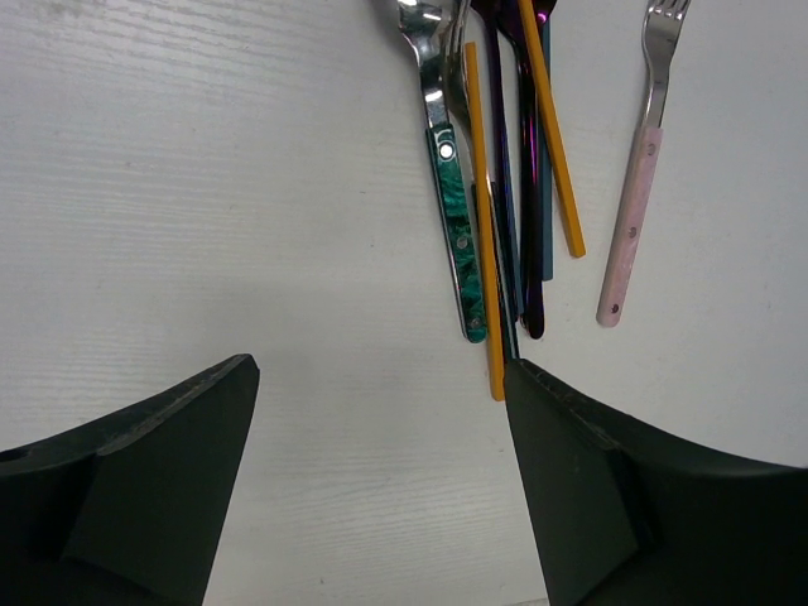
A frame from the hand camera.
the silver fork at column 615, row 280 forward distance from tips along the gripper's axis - 11 centimeters
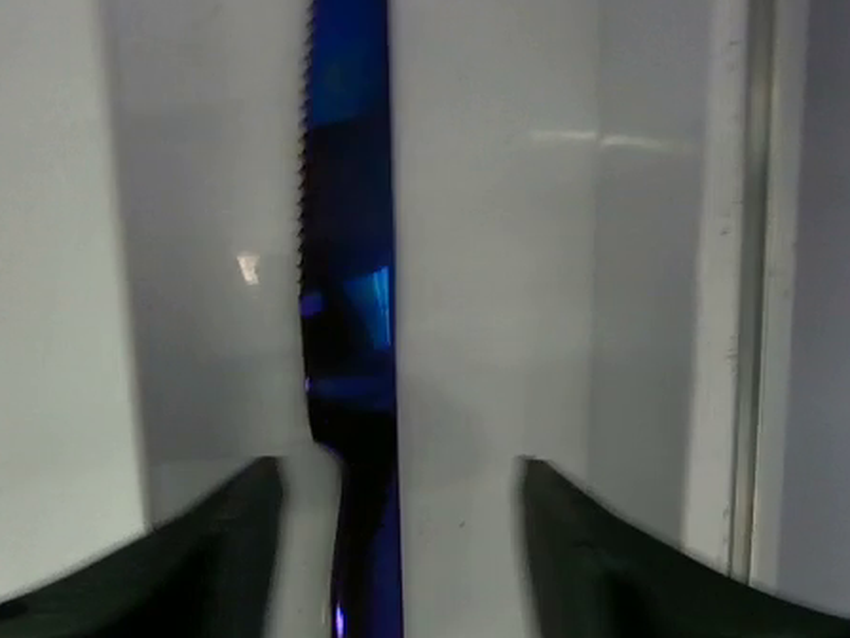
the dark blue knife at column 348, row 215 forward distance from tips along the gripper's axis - 4 centimeters
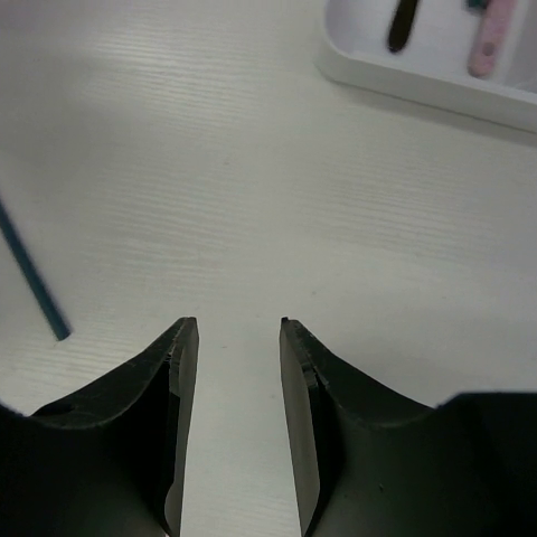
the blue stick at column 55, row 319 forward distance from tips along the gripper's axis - 7 centimeters
